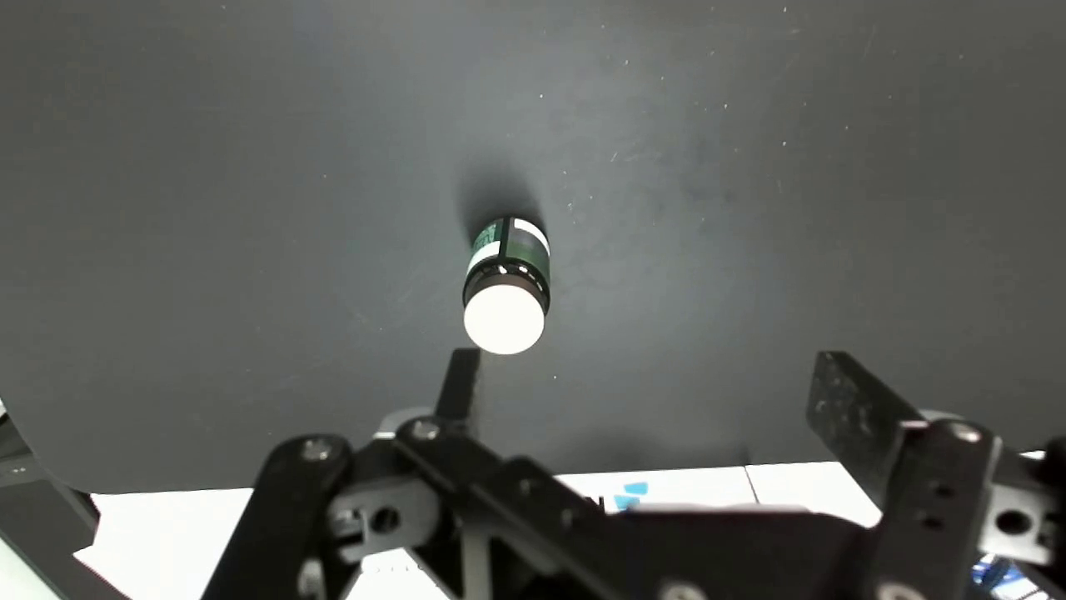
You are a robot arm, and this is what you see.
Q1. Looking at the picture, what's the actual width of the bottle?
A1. 0.061 metres

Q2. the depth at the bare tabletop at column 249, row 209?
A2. 0.499 metres

